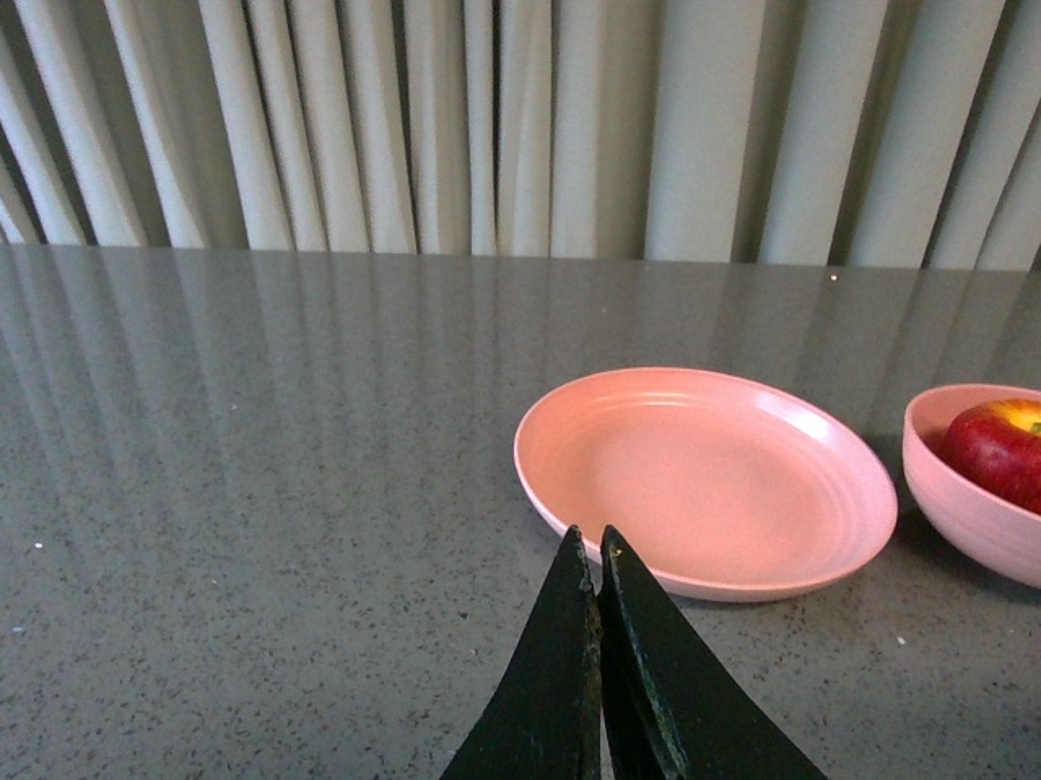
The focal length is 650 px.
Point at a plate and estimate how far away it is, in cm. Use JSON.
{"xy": [700, 480], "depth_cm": 36.9}
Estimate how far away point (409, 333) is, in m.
0.546
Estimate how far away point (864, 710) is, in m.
0.248
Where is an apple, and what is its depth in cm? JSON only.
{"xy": [1002, 449], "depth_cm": 30.6}
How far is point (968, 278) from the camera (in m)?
0.702
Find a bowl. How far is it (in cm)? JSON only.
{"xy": [968, 502], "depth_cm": 28.3}
